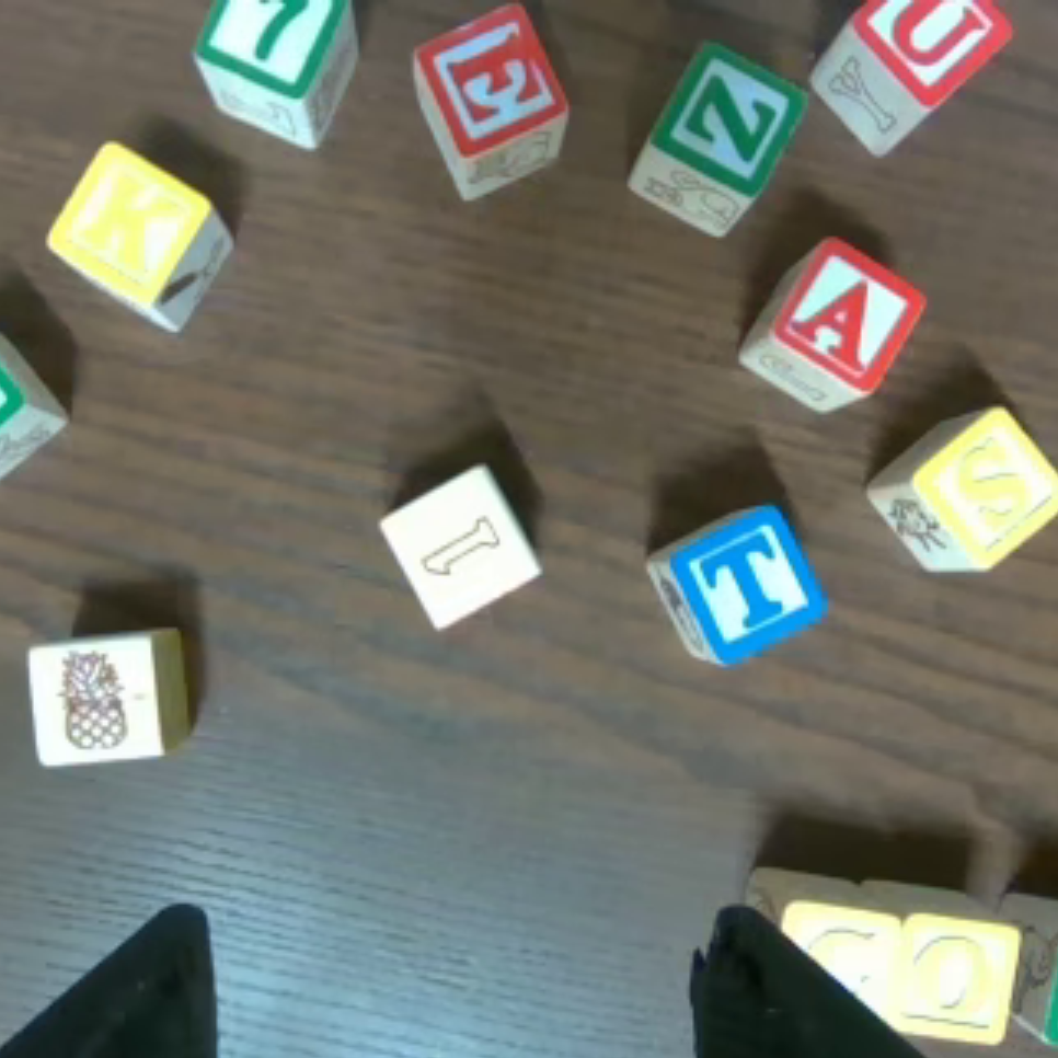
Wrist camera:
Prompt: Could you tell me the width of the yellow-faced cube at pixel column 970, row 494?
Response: 39 millimetres.

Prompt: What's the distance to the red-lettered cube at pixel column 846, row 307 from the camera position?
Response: 259 millimetres.

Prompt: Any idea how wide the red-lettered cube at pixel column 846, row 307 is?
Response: 32 millimetres.

